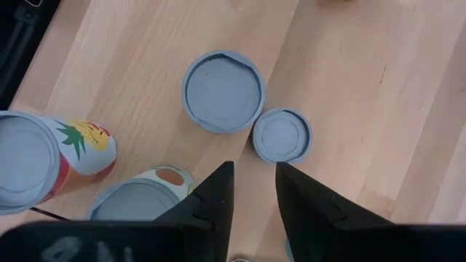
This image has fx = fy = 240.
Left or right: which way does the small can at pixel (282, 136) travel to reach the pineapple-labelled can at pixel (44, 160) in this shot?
left
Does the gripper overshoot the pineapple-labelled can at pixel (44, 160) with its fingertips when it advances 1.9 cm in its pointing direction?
nope
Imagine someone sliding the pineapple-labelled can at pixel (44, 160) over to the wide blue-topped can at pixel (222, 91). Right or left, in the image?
right
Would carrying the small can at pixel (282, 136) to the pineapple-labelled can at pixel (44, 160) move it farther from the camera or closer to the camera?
closer
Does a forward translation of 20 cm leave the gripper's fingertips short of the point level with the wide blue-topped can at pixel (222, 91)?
nope
